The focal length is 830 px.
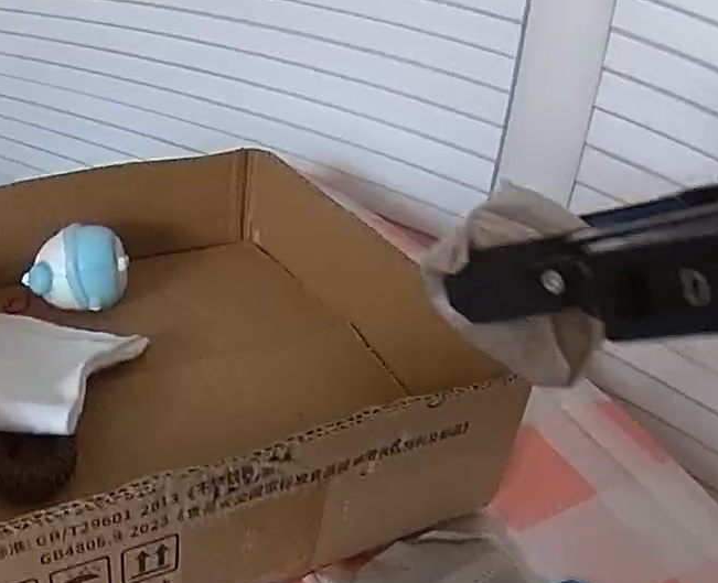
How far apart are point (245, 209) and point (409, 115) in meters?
0.152

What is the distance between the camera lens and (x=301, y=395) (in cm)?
37.0

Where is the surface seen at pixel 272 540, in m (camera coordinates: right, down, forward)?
(-0.029, 0.085, 0.273)

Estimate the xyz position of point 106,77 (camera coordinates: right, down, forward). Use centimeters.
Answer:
(-21.8, -20.2, 71.1)

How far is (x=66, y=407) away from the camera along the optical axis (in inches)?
11.43

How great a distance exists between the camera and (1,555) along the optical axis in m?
0.206

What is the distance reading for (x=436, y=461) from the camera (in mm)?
302

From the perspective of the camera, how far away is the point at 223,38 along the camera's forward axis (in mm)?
630

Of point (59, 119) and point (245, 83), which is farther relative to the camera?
point (59, 119)

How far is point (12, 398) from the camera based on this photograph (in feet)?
0.954

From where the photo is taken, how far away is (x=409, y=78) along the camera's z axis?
56.3 centimetres

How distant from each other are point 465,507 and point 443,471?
34 mm

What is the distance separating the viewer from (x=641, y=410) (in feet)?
1.697

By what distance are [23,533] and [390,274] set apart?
0.735ft

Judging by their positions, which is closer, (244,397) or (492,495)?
(492,495)

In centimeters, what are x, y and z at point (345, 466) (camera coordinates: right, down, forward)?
(-0.4, 5.8, 27.3)

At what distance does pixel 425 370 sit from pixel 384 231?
0.687ft

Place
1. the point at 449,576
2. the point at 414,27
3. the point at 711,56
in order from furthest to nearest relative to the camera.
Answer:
the point at 414,27 > the point at 711,56 > the point at 449,576

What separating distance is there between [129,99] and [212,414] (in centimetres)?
44.8

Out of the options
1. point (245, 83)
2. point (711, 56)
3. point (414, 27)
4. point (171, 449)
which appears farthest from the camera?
point (245, 83)

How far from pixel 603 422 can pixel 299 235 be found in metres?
0.193

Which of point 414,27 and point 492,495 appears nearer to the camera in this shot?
point 492,495

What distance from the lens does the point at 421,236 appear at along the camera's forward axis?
0.599 meters
